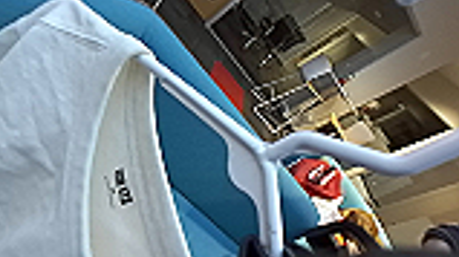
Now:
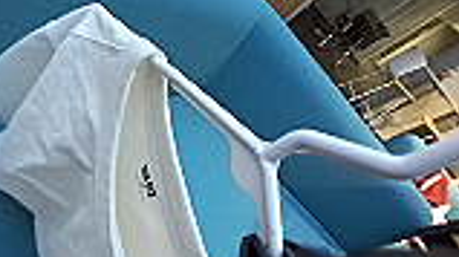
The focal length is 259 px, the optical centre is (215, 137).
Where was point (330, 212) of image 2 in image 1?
[232, 221]
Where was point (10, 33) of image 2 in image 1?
out of view
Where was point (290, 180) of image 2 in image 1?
[192, 193]
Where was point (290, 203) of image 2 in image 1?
[192, 216]
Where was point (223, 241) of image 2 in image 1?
out of view
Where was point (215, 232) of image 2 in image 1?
out of view
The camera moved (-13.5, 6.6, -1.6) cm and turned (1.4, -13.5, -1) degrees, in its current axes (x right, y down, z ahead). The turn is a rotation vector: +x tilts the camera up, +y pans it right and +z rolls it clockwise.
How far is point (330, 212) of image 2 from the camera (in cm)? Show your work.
In image 1: (232, 221)
Lens distortion: small
Corrected for the turn = (232, 221) rotated by (-1.4, 13.5, 1) degrees = (294, 233)
Shift in x = 294 - 330 = -36 px
Pixels from centre = 294 - 215 = 79 px
Depth = (focal length × move right - pixels from centre × move ahead) / shift = (259 × (-13.5) - 79 × (-1.6)) / (-36) = (-3496.5 - (-126.4)) / (-36) = -3370.1 / (-36) = 93.6 cm
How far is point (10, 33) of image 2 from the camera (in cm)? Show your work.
In image 1: out of view, so can't triangulate
Depth ≈ 38.9 cm
